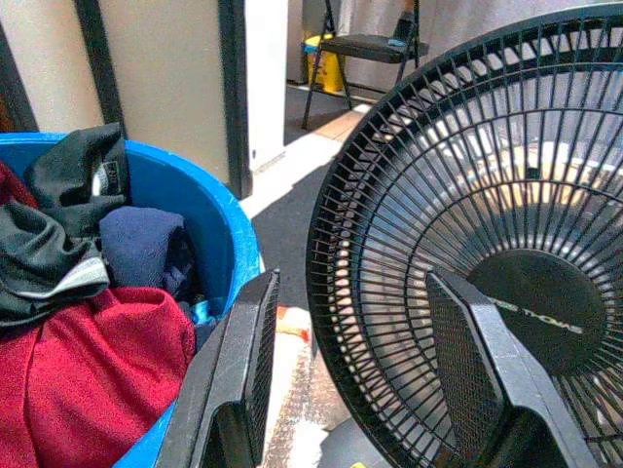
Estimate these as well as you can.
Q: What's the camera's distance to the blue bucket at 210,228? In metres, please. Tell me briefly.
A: About 0.263 meters.
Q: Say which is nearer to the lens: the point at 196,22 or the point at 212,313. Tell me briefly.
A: The point at 212,313 is the nearer one.
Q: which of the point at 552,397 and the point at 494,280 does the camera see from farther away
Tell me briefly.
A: That's the point at 494,280.
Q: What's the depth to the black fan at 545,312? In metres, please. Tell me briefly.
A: Its depth is about 0.240 meters.
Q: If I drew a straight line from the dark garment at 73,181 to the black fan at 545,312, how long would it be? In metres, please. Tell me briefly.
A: Roughly 0.320 meters in a straight line.
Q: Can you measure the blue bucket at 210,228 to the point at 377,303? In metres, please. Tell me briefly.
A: About 0.139 meters, straight-line.
